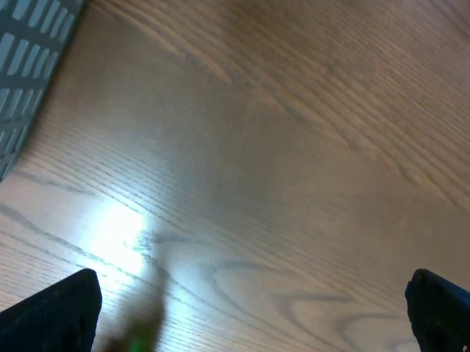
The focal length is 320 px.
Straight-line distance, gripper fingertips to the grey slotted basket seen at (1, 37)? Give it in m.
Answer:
0.214
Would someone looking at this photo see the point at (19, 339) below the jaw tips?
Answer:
yes
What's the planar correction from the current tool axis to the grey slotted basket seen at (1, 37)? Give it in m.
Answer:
left: 0.151; up: 0.064
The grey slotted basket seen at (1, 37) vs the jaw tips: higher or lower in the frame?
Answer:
higher
